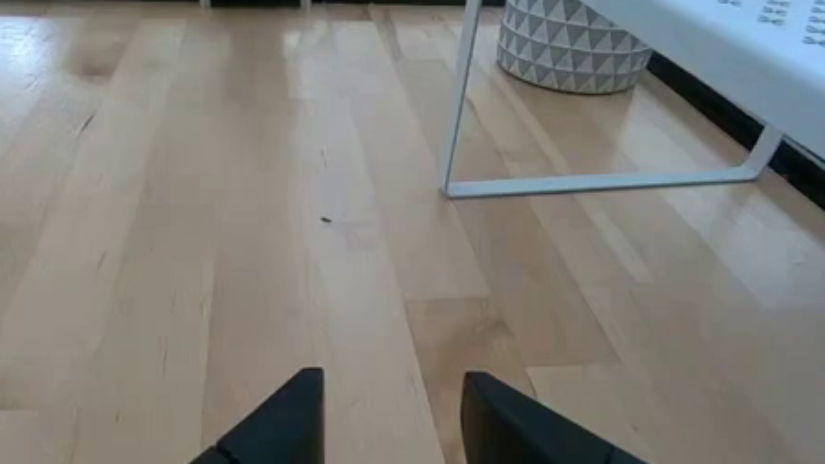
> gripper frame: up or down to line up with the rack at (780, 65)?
Go up.
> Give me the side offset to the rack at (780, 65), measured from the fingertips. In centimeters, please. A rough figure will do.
Something like 9 centimeters right.
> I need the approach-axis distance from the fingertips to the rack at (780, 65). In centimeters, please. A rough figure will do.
I'd say 5 centimeters.
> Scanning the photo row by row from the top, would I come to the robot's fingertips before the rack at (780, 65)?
No.
